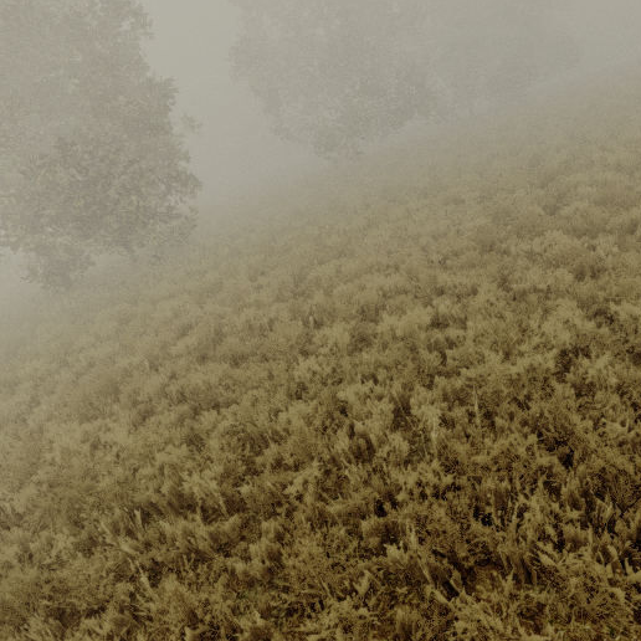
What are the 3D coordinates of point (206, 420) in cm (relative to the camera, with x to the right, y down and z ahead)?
(-163, 143, 566)

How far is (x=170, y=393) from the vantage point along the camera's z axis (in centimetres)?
690

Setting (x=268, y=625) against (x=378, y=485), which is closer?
(x=268, y=625)

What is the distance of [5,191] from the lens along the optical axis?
42.3 feet

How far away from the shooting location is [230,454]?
471 cm

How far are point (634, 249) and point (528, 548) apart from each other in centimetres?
600

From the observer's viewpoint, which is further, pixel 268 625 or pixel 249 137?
pixel 249 137

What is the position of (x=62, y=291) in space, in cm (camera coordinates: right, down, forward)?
(-1190, -133, 1826)

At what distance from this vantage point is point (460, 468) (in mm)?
3786

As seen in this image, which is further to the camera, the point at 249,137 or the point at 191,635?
the point at 249,137

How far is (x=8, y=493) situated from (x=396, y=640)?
5667mm

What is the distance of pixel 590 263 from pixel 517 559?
5199 millimetres

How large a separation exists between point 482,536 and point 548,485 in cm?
94

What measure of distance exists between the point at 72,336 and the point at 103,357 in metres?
3.15

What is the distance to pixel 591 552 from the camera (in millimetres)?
2800

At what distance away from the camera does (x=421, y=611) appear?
291 centimetres

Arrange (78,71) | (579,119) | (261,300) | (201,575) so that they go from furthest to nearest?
(579,119) → (78,71) → (261,300) → (201,575)

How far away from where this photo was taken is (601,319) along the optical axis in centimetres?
525

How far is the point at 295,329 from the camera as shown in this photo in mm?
7351

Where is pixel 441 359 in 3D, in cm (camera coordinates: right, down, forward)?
(174, 57, 574)

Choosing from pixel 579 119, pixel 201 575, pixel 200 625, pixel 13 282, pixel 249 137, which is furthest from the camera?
pixel 249 137

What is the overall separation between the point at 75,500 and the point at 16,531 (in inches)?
30.9

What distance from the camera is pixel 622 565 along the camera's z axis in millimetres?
2986
